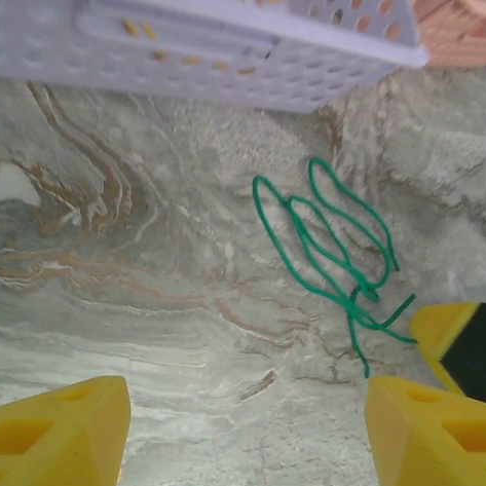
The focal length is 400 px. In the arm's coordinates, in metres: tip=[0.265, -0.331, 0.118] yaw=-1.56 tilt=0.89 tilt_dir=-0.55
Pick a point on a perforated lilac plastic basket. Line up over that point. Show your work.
Perforated lilac plastic basket: at (260, 53)
Where the gripper would land: (121, 379)
Offset right in the image ≈ 0.028 m
Offset up in the image ≈ 0.134 m
Image right, in the arm's axes = (cos(yaw), sin(yaw)) = (cos(-1.56), sin(-1.56)) = (0.011, -1.000)
Image up, in the arm's axes = (-sin(yaw), cos(yaw)) = (1.000, 0.011)
Move = offset right · image right + offset up · image up = 0.028 · (0.011, -1.000) + 0.134 · (1.000, 0.011) = (0.134, -0.027) m
New position = tip + move = (0.265, -0.331) + (0.134, -0.027) = (0.399, -0.358) m
Distance to move = √(0.134² + (-0.027)²) = 0.137 m
Already lined up (within 0.02 m)? 0.137 ≥ 0.02, so no
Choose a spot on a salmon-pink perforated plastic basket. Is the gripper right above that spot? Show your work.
Salmon-pink perforated plastic basket: at (465, 33)
Where the gripper would land: (121, 379)
Offset right in the image ≈ 0.207 m
Offset up in the image ≈ 0.233 m
Image right, in the arm's axes = (cos(yaw), sin(yaw)) = (cos(-1.56), sin(-1.56)) = (0.011, -1.000)
Image up, in the arm's axes = (-sin(yaw), cos(yaw)) = (1.000, 0.011)
Move = offset right · image right + offset up · image up = 0.207 · (0.011, -1.000) + 0.233 · (1.000, 0.011) = (0.235, -0.204) m
New position = tip + move = (0.265, -0.331) + (0.235, -0.204) = (0.500, -0.535) m
Distance to move = √(0.235² + (-0.204)²) = 0.311 m
Lined up (within 0.02 m)? 0.311 ≥ 0.02, so no
